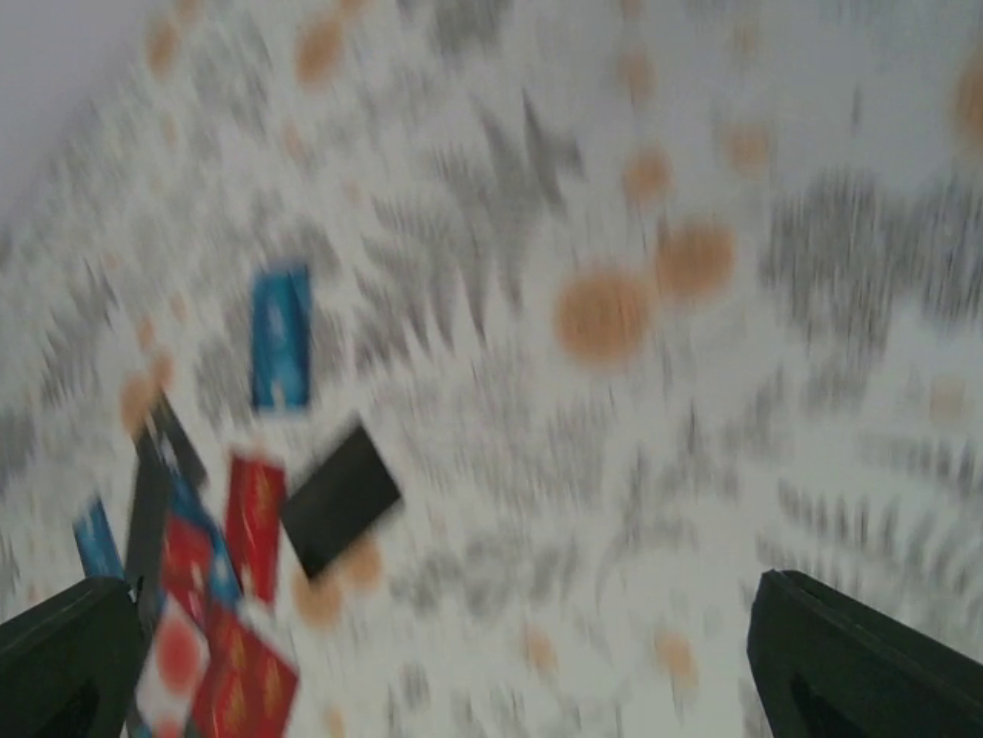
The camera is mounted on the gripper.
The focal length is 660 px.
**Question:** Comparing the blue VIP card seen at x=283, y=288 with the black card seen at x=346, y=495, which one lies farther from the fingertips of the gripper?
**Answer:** blue VIP card

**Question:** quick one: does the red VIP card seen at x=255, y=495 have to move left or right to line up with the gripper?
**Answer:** right

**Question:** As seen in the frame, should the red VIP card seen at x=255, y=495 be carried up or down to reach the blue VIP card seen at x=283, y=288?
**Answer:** up

